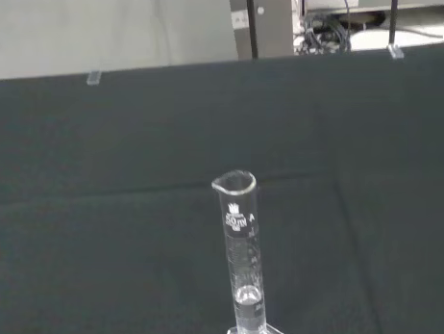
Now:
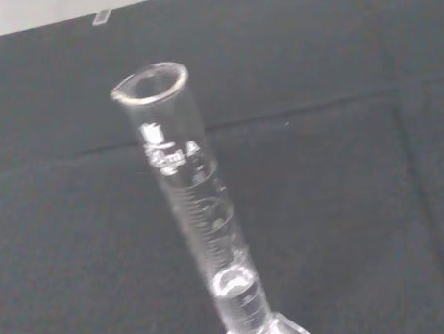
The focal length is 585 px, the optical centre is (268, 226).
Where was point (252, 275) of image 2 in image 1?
[260, 293]
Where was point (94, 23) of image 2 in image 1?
[88, 82]
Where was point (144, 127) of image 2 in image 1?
[229, 205]
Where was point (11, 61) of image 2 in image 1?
[17, 106]
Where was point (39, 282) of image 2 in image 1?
[78, 291]
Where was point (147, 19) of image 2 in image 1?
[137, 86]
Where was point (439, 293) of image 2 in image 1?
[366, 312]
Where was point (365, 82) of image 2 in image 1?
[315, 162]
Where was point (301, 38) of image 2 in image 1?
[266, 120]
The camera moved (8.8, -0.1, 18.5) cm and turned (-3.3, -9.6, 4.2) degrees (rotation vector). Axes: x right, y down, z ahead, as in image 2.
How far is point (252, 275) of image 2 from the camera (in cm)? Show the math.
Same point in image 1: (260, 293)
Lens distortion: small
Corrected for the turn = (260, 293) rotated by (3.3, 9.6, -4.2) degrees = (362, 256)
Parallax in x = 362 − 252 = 110 px
Pixels from centre = 362 − 268 = 94 px
Depth = (focal length × move right − pixels from centre × move ahead) / parallax = (585 × 8.8 − 94 × 18.5) / 110 = (5148 − 1739) / 110 = 3409 / 110 = 31.0 cm
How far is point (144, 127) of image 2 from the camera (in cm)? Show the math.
Same point in image 1: (229, 205)
Lens distortion: small
Corrected for the turn = (229, 205) rotated by (3.3, 9.6, -4.2) degrees = (325, 170)
Parallax in x = 325 − 144 = 181 px
Pixels from centre = 325 − 268 = 57 px
Depth = (focal length × move right − pixels from centre × move ahead) / parallax = (585 × 8.8 − 57 × 18.5) / 181 = (5148 − 1054.5) / 181 = 4093.5 / 181 = 22.6 cm
